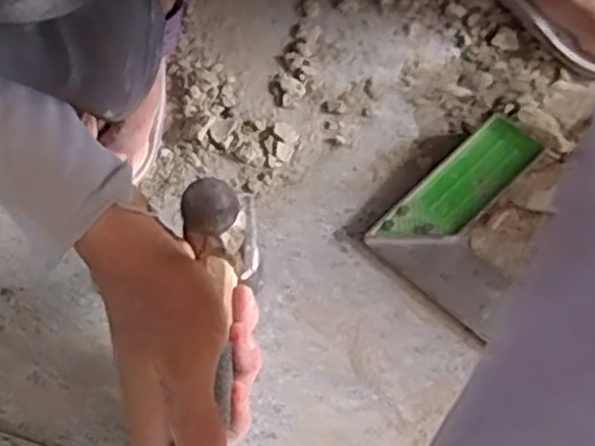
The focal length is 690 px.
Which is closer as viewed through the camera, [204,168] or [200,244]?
[200,244]

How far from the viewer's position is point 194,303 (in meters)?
0.301

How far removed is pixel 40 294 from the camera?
0.397m

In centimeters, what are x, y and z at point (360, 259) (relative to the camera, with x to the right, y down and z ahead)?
(3.6, 2.4, 44.8)

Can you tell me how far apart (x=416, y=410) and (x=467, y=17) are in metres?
0.300

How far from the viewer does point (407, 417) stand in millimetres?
401

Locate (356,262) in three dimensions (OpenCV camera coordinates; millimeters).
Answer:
(34, 26, 447)

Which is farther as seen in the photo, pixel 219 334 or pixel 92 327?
pixel 92 327

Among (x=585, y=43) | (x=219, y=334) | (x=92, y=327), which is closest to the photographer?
(x=219, y=334)

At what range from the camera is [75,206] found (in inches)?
11.74

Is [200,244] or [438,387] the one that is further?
[438,387]

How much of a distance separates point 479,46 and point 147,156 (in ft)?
0.823

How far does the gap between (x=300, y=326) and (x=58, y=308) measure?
0.147 meters

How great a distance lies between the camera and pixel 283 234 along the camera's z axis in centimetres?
45.0

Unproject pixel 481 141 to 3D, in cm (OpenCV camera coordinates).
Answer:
(11.1, -4.9, 48.7)

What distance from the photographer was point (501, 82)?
0.532 m

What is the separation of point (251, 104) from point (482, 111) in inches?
6.11

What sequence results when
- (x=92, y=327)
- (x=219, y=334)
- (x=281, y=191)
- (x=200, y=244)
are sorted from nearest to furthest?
1. (x=219, y=334)
2. (x=200, y=244)
3. (x=92, y=327)
4. (x=281, y=191)

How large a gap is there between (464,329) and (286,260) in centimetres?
11.0

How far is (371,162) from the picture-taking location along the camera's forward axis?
0.489 meters

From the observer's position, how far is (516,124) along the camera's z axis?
49.7 centimetres

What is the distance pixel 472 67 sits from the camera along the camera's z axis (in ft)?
1.759

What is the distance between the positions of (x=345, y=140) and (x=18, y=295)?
0.241 meters
